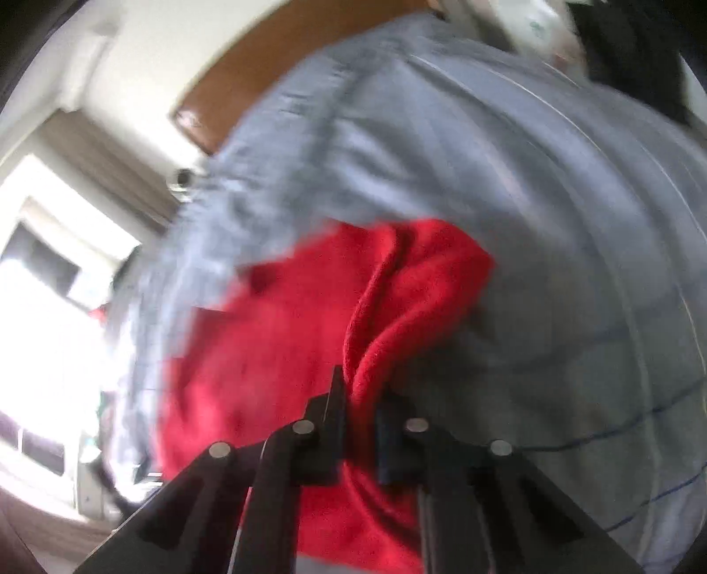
**Question:** The red knit garment located at (310, 334): more than 0.094 meters from the lens or not? Return a boolean.
**Answer:** True

**Question:** How do the surface at (296, 407) and the surface at (319, 297) compare, which is closer to the camera?
**Answer:** The surface at (296, 407).

**Question:** Estimate the real-world distance between the surface at (555, 197) and the red knit garment located at (310, 334). Measure in m. Roughly is fine.
**Answer:** Approximately 0.21 meters.

